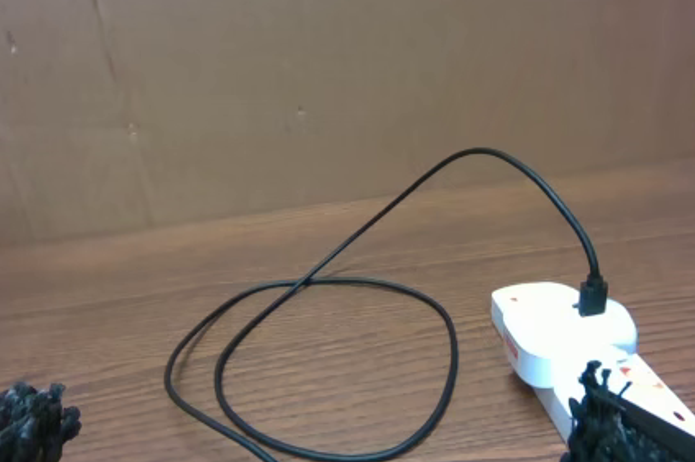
my fingertips and the black plug at (592, 287), less than 10 cm apart? Answer yes or no. no
